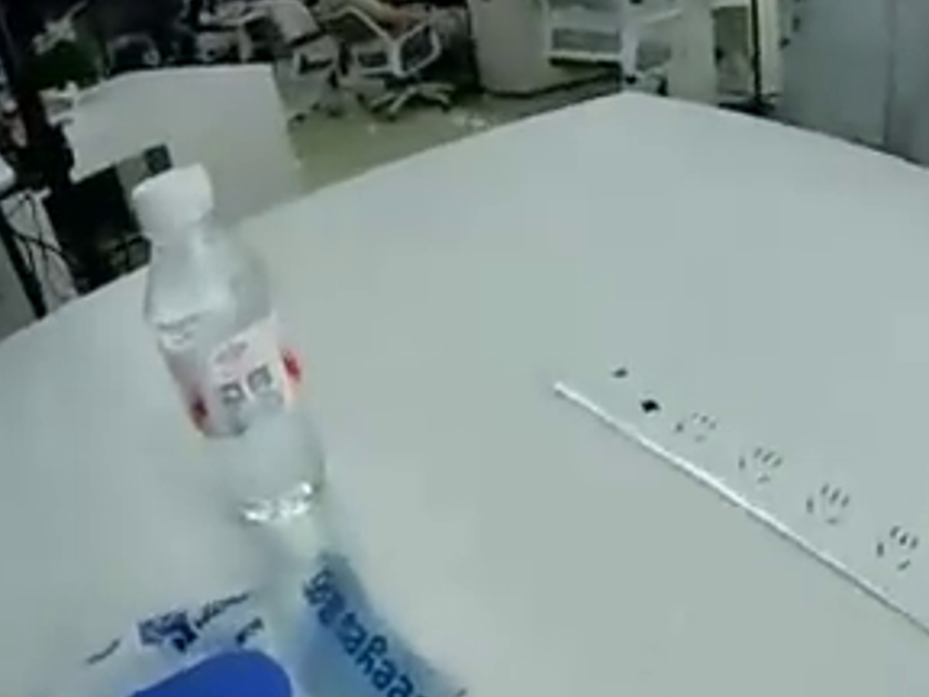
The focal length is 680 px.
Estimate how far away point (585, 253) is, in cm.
52.4
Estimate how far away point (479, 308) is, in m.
0.481
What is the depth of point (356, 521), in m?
0.341
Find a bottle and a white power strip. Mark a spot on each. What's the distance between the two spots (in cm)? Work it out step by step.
Bottle: at (227, 356), depth ≈ 28.0 cm
White power strip: at (866, 534), depth ≈ 26.8 cm
Offset in the image plane ≈ 30.6 cm
Depth offset = 28.0 - 26.8 = 1.2 cm
Total distance = √(offset in the image plane² + depth offset²) = √(30.6² + 1.2²) = 30.6 cm
